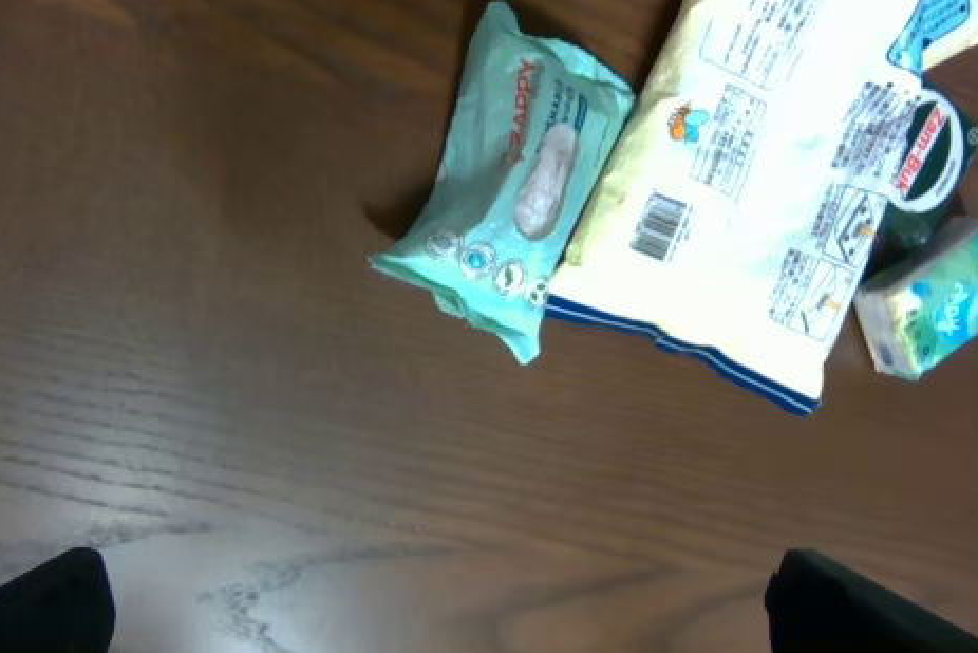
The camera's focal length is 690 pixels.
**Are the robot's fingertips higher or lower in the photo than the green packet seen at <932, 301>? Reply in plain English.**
The robot's fingertips are lower in the photo.

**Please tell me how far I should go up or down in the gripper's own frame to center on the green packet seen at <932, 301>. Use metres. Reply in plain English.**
It's 0.048 m down.

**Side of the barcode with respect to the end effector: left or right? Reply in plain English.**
Right.

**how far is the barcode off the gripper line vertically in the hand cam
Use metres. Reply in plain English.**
Move 0.002 m up.

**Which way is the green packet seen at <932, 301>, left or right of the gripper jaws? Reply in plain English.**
The green packet seen at <932, 301>? right.

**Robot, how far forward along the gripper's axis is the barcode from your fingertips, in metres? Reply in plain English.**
0.194 m forward.

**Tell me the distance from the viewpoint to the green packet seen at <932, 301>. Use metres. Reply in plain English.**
0.316 m.

